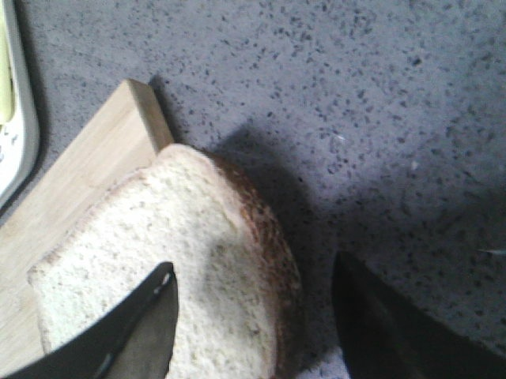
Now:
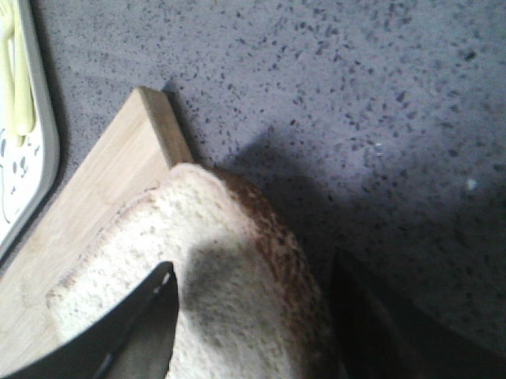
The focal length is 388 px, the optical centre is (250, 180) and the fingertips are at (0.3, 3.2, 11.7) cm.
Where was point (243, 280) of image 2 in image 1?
[227, 243]
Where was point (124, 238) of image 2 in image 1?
[114, 212]
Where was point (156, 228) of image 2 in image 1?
[146, 203]
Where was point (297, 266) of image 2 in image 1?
[273, 232]
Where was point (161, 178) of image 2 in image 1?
[151, 159]
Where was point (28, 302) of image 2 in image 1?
[1, 285]
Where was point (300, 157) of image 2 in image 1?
[275, 144]
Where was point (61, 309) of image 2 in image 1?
[43, 283]
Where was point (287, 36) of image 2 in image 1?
[267, 40]
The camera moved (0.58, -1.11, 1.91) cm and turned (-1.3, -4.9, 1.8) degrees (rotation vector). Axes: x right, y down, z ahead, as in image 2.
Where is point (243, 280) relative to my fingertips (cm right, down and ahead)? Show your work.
Same point in image 1: (227, 243)
Lens distortion: small
Without the rotation = (227, 243) rotated by (1.3, 4.9, -1.8) degrees = (262, 234)
Shift in y = 234 - 280 = -46 px
Pixels from centre = 234 - 180 = 54 px
Depth = (focal length * move down - pixels from centre * move ahead) / shift = (388 * (-1.11) - 54 * 1.91) / (-46) = (-430.68 - 103.14) / (-46) = -533.82 / (-46) = 11.6 cm
Right of the camera = (x - centre x) * depth / focal length = (243 - 250) * 11.6 / 388 = -0.2 cm
Down from the camera = (y - centre y) * depth / focal length = (280 - 180) * 11.6 / 388 = 3.0 cm
Offset = (right, down, depth) - fingertips = (-0.2, 3.0, 11.6) - (0.3, 3.2, 11.7) = (-0.5, -0.2, -0.1) cm
Would the fingertips close on that exact spot? yes
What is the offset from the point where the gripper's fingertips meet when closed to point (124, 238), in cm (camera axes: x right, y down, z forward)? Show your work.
Same point in image 1: (114, 212)
Lens distortion: small
Without the rotation = (114, 212) rotated by (1.3, 4.9, -1.8) degrees = (151, 206)
Shift in y = 206 - 238 = -32 px
Pixels from centre = 206 - 180 = 26 px
Depth = (focal length * move down - pixels from centre * move ahead) / shift = (388 * (-1.11) - 26 * 1.91) / (-32) = (-430.68 - 49.66) / (-32) = -480.34 / (-32) = 15.0 cm
Right of the camera = (x - centre x) * depth / focal length = (124 - 250) * 15.0 / 388 = -4.9 cm
Down from the camera = (y - centre y) * depth / focal length = (238 - 180) * 15.0 / 388 = 2.2 cm
Offset = (right, down, depth) - fingertips = (-4.9, 2.2, 15.0) - (0.3, 3.2, 11.7) = (-5.2, -1.0, 3.3) cm
Would the fingertips close on that exact spot? no
